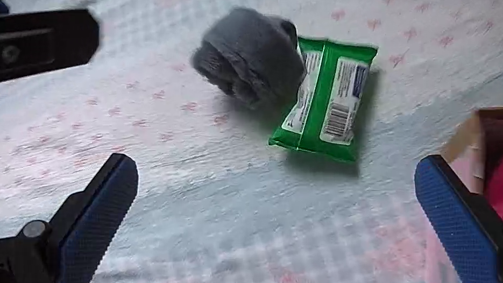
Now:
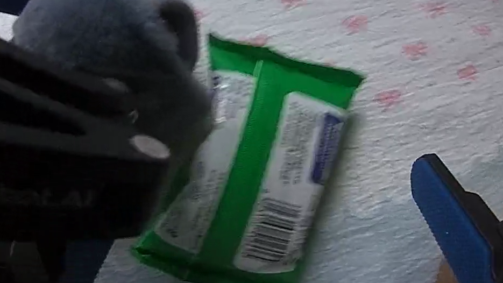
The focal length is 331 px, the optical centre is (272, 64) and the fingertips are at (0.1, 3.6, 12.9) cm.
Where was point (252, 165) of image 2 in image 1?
[324, 89]
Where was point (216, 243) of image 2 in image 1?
[311, 127]
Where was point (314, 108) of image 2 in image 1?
[352, 63]
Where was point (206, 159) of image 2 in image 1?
[303, 89]
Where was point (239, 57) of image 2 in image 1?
[314, 45]
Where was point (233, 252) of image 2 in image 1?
[319, 131]
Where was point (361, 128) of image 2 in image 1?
[381, 76]
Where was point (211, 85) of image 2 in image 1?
[303, 57]
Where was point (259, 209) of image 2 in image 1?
[329, 109]
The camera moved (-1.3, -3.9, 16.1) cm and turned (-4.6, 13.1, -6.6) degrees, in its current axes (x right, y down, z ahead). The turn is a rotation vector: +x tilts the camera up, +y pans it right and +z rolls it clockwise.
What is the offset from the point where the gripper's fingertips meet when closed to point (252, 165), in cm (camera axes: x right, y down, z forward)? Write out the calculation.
Match in image 1: (324, 89)
Lens distortion: small
Without the rotation = (324, 89) rotated by (4.6, -13.1, 6.6) degrees = (246, 64)
Parallax in y = 64 - 165 = -101 px
Pixels from centre = 64 - 64 = 0 px
Depth = (focal length · move down - pixels from centre · move ahead) / parallax = (331 · (-3.9) - 0 · 16.1) / (-101) = (-1290.9 - 0) / (-101) = -1290.9 / (-101) = 12.8 cm
Right of the camera = (x - centre x) · depth / focal length = (252 - 272) · 12.8 / 331 = -0.8 cm
Down from the camera = (y - centre y) · depth / focal length = (165 - 64) · 12.8 / 331 = 3.9 cm
Offset = (right, down, depth) - fingertips = (-0.8, 3.9, 12.8) - (0.1, 3.6, 12.9) = (-0.9, 0.3, -0.1) cm
Between the fingers? yes
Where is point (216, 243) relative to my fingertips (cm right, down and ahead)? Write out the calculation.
Match in image 1: (311, 127)
Lens distortion: too large to triangulate
Estimated depth ≈ 11.3 cm
Right of the camera ≈ -2.1 cm
Down from the camera ≈ 6.9 cm
Offset = (right, down, depth) - fingertips = (-2.1, 6.9, 11.3) - (0.1, 3.6, 12.9) = (-2.2, 3.3, -1.6) cm
Between the fingers? no
